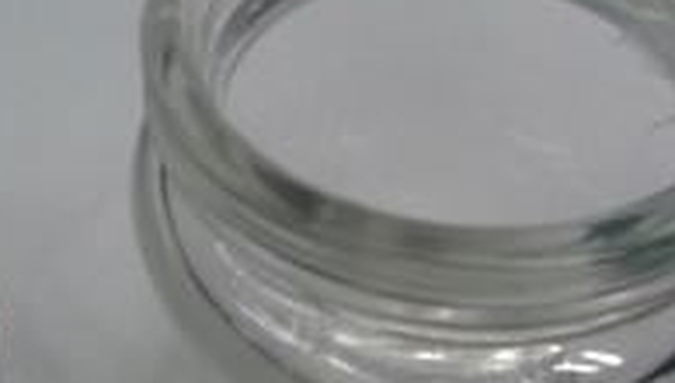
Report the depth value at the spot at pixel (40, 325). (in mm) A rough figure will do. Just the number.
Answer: 168
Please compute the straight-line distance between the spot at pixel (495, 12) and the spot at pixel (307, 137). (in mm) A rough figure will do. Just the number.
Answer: 73
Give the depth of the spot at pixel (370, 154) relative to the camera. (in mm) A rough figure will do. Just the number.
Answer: 200
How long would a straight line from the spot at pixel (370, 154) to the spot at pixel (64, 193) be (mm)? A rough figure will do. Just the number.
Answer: 80
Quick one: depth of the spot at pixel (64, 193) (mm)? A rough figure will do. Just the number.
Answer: 193
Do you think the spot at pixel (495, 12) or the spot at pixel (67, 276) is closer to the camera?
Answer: spot at pixel (67, 276)
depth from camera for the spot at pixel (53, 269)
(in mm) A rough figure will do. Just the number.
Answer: 178
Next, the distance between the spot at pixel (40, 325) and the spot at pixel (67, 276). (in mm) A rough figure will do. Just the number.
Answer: 14
